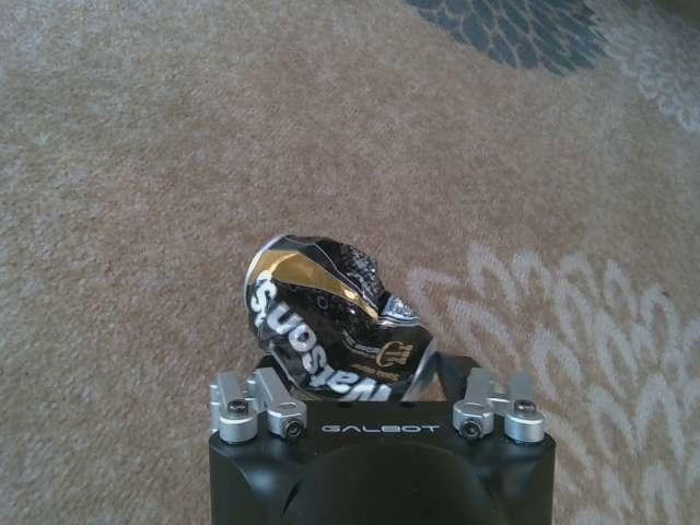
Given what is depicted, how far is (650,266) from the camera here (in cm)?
38.1

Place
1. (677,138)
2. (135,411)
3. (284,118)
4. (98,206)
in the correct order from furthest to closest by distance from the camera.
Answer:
(677,138) → (284,118) → (98,206) → (135,411)

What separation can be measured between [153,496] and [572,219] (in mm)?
369

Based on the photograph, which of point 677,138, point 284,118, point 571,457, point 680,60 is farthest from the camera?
point 680,60

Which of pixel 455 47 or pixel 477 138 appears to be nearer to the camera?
pixel 477 138

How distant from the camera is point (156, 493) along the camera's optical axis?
18.8 cm

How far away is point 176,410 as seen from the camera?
8.08 inches

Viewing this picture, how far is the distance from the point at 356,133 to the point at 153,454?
0.820 ft

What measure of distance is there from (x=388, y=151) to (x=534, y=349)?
0.180 meters

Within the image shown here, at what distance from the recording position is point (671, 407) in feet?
1.029

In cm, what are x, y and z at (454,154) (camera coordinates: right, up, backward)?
(9.3, 9.3, -35.7)

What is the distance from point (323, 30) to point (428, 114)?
11.7cm

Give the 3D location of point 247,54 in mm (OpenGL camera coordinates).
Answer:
(-73, 162, -326)

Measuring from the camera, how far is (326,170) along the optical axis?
11.94 inches

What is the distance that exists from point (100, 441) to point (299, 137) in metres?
0.222

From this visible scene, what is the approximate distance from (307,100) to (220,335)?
0.641 feet

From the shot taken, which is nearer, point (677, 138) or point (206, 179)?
point (206, 179)

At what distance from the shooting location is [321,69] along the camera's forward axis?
34.6 cm

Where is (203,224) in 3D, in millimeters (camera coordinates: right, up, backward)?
(-83, 24, -253)

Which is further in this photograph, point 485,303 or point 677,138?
point 677,138

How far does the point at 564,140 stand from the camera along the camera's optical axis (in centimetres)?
42.4

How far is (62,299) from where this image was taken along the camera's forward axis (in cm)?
20.9

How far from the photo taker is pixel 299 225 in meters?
0.275
